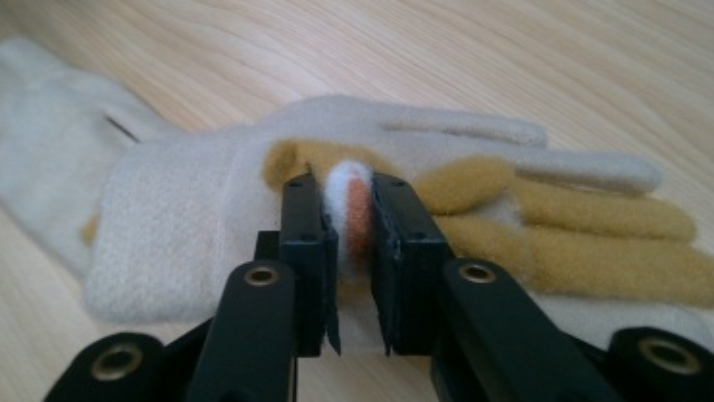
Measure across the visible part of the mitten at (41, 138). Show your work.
Actual span ≈ 8.5 cm
Opposite edges: (1, 201), (84, 73)
Span in the image = √((84 − 1)² + (201 − 73)²) = 153 px
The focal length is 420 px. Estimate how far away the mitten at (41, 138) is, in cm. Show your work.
Depth = focal length × actual span / span in the image = 420 × 8.5 / 153 = 23.3 cm
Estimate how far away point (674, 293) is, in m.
0.112
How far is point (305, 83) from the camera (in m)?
0.245
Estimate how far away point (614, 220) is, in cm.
12.9
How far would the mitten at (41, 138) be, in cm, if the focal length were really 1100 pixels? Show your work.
Depth = focal length × actual span / span in the image = 1100 × 8.5 / 153 = 61.1 cm
